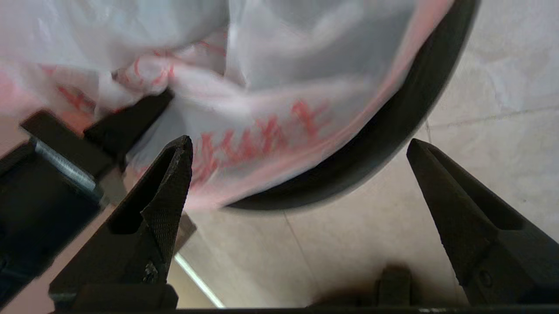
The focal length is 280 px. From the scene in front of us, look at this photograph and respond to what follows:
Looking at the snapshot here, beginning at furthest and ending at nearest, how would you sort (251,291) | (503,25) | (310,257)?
1. (251,291)
2. (310,257)
3. (503,25)

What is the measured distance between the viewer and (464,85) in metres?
0.376

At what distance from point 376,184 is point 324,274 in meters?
0.295

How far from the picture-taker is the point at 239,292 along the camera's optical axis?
2.849 feet

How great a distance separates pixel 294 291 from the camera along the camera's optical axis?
75.3cm

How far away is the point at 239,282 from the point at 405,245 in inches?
20.06

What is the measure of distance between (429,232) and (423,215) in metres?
0.039

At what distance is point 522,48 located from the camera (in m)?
0.335

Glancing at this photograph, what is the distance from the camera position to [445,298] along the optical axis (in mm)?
579

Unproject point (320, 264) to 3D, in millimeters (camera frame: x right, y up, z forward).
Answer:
(93, -249, 656)

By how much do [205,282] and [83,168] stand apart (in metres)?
0.876

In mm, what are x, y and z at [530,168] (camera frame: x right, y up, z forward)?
(356, -16, 397)

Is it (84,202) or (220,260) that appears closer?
(84,202)

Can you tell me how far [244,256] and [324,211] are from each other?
0.308 m

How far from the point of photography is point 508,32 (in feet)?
1.090

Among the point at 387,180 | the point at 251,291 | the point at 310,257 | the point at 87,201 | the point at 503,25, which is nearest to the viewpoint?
the point at 87,201

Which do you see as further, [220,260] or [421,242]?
[220,260]

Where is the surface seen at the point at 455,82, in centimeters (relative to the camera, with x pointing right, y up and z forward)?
(24.0, 10.4, 38.4)

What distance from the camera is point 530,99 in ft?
1.169

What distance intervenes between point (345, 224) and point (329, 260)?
122 mm

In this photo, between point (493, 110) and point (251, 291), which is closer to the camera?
point (493, 110)

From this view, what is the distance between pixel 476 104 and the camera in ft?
1.254

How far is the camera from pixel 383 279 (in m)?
0.546
